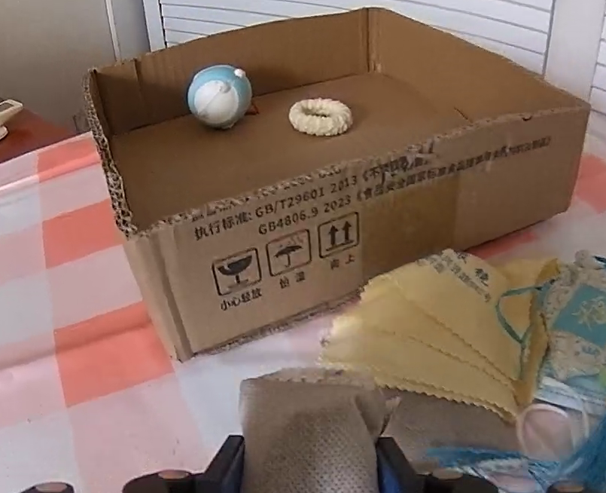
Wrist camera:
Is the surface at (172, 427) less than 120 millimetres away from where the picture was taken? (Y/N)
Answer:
N
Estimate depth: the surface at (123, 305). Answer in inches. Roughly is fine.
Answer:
11 inches from the camera.
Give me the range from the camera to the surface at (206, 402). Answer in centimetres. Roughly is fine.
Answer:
Approximately 23 centimetres.
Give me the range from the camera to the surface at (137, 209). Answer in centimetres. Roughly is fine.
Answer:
That's 33 centimetres.
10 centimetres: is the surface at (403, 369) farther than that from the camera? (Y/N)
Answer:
Y
